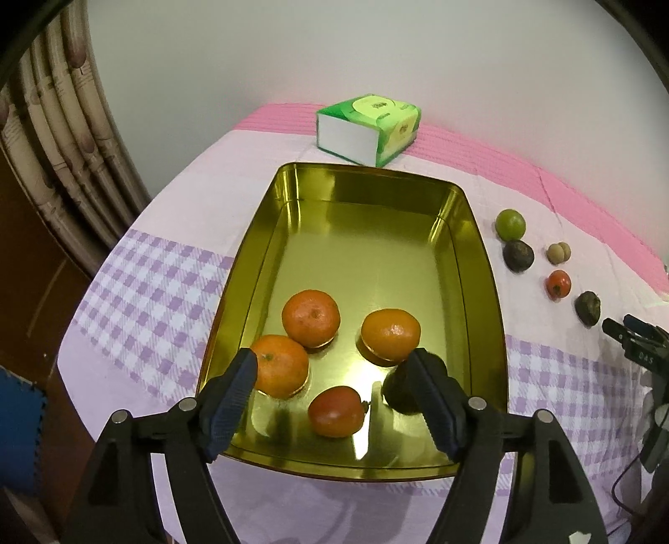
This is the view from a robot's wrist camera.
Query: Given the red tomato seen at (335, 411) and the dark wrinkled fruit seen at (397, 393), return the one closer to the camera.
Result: The red tomato.
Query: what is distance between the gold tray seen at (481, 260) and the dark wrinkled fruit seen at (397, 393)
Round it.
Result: ~12 cm.
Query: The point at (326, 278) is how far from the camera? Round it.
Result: ~21 cm.
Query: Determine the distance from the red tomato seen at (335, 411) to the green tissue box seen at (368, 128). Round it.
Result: ~28 cm.
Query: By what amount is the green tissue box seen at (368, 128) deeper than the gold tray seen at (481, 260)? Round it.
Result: ~9 cm.
